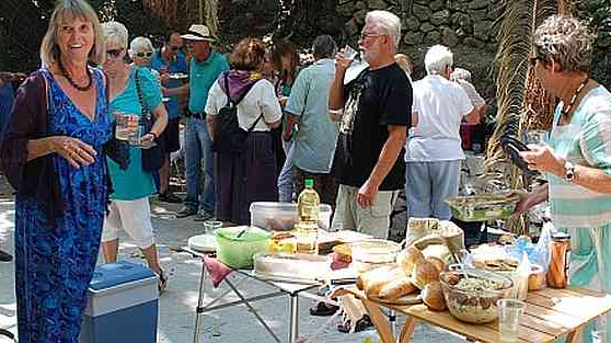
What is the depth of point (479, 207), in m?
2.93
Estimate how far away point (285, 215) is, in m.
3.17
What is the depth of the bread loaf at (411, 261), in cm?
249.8
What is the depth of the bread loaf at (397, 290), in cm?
241.2
